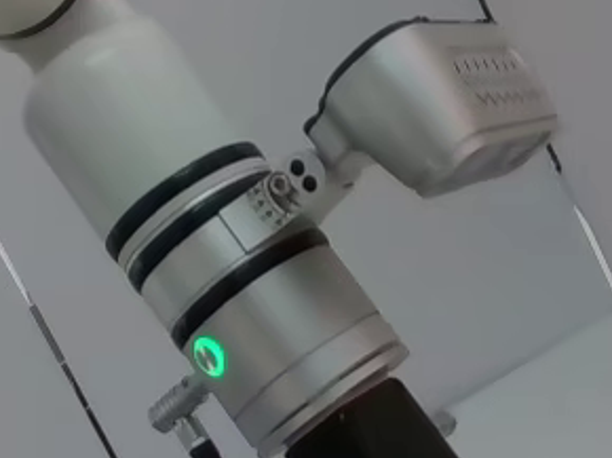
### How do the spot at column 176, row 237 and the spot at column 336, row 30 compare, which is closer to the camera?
The spot at column 176, row 237.

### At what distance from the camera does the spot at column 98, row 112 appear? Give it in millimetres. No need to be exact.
372 mm.

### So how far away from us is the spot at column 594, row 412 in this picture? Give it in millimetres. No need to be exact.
797 mm.

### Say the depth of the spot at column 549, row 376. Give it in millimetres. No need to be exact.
921 mm.

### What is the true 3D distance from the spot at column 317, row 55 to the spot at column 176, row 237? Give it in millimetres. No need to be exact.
591 mm.

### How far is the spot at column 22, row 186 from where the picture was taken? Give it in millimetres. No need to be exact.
878 mm.

